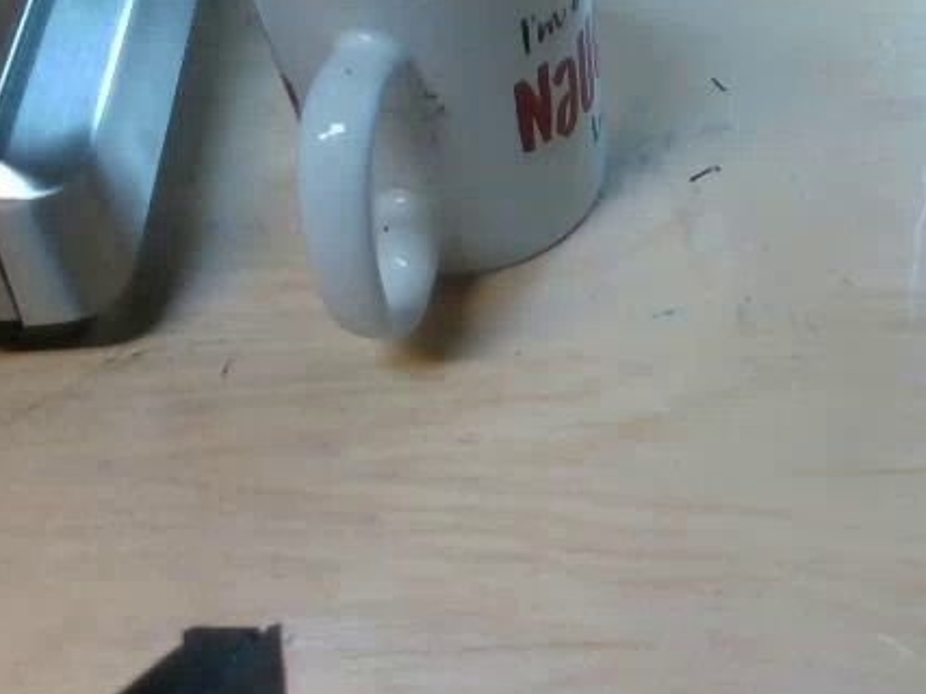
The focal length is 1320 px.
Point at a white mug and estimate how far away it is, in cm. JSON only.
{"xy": [445, 57], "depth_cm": 29.9}
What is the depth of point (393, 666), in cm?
29.7
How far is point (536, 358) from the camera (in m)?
0.346
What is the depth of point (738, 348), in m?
0.346
